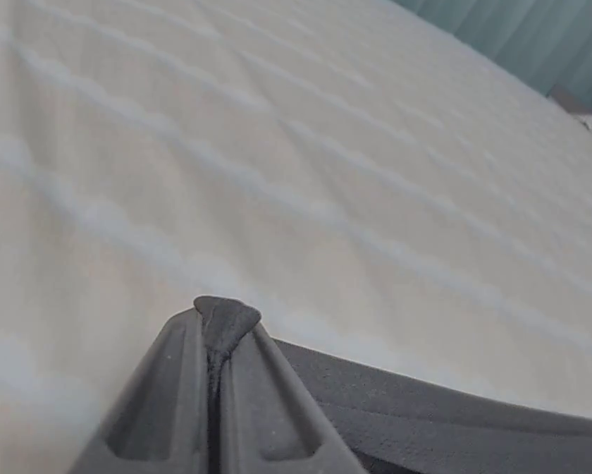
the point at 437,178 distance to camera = 33 cm
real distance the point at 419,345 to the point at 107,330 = 16 cm
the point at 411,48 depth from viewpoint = 61 cm
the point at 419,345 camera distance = 21 cm
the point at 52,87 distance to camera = 17 cm
